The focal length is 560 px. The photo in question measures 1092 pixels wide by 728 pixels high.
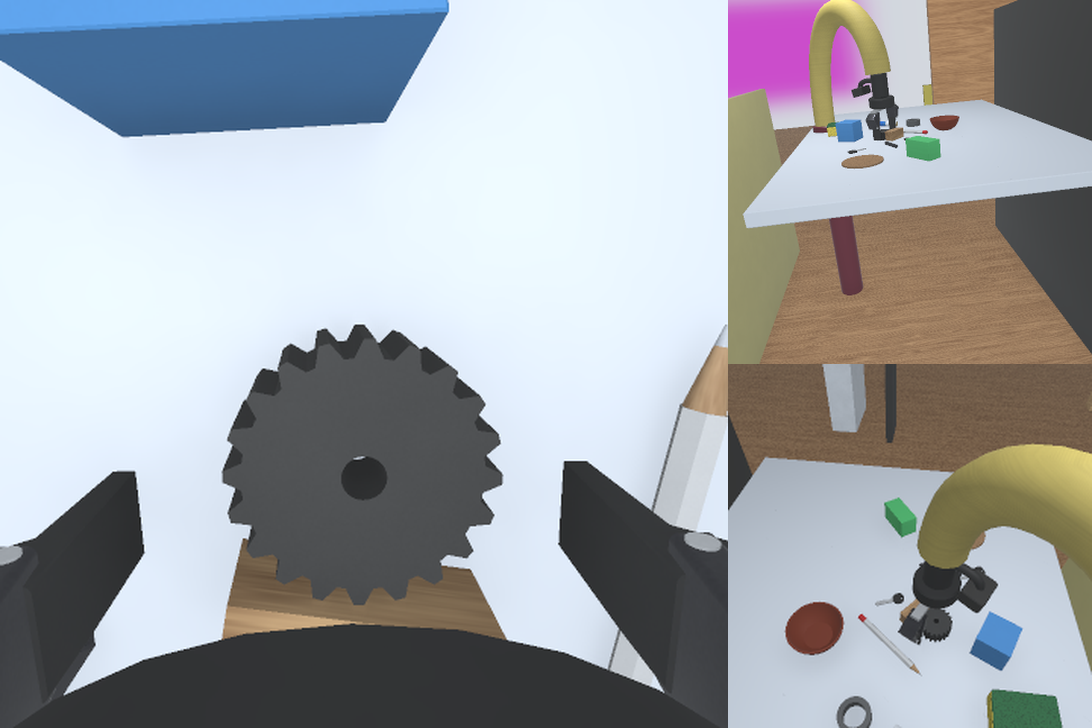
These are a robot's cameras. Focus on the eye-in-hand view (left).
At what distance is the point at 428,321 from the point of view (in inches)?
5.04

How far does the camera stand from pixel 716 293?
13.3 cm

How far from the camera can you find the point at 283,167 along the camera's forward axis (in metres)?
0.118

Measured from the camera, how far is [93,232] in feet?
0.384

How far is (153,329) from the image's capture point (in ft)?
0.401

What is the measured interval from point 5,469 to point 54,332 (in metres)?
0.035

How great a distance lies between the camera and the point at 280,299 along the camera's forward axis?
0.406 feet

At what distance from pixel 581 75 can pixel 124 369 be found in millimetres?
119

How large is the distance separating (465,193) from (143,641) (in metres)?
0.133

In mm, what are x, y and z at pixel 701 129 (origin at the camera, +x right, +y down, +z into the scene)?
(74, -51, 126)

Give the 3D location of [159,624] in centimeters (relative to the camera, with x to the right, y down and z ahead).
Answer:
(-5.1, 6.5, 13.6)

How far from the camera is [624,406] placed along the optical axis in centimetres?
13.7

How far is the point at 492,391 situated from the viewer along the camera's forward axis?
0.133 metres

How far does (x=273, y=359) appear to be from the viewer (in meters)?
0.126

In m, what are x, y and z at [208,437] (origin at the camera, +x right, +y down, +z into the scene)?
(-0.037, 0.017, 0.128)
